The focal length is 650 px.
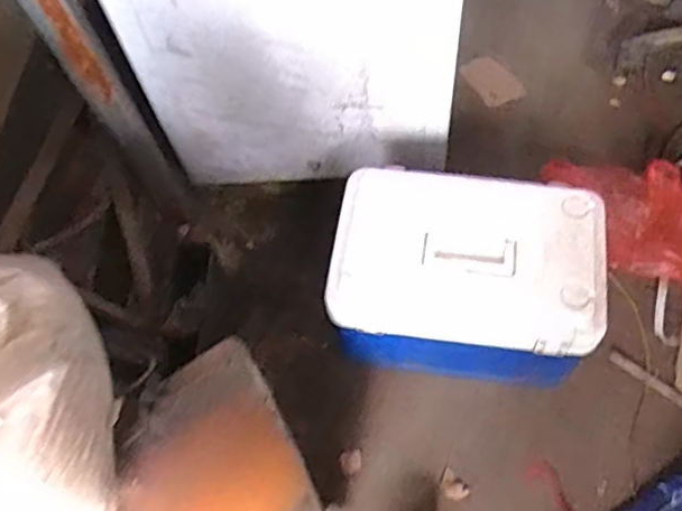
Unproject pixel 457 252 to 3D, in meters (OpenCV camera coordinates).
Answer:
(0.202, -0.005, 1.113)

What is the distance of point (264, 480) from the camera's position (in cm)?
110.8

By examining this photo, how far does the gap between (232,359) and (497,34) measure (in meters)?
1.239

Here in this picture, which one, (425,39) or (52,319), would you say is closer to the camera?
(52,319)

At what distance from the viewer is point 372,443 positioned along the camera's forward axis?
1301 millimetres

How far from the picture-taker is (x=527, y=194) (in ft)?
3.787

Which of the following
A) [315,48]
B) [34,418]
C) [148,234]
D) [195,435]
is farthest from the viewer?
[148,234]

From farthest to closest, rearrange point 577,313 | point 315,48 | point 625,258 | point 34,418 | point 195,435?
point 625,258, point 315,48, point 577,313, point 195,435, point 34,418

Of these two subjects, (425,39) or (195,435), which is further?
(425,39)

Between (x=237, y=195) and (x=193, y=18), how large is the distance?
0.509 m

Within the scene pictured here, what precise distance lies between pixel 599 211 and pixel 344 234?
1.500 feet

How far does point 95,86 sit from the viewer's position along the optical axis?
1.210m

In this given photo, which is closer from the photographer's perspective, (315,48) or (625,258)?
(315,48)

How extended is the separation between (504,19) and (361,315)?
3.448ft

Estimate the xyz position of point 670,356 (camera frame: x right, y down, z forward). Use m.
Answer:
(0.682, 0.210, 1.302)

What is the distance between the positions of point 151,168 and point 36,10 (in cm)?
41.8

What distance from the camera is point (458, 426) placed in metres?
1.292

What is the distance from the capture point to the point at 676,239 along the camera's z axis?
1.357 metres

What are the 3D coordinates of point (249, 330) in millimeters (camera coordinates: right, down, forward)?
(-204, 167, 1459)

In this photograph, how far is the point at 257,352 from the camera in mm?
1442

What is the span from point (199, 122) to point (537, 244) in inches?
28.62

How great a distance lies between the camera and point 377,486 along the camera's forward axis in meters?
1.272

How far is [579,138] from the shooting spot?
1.568 m
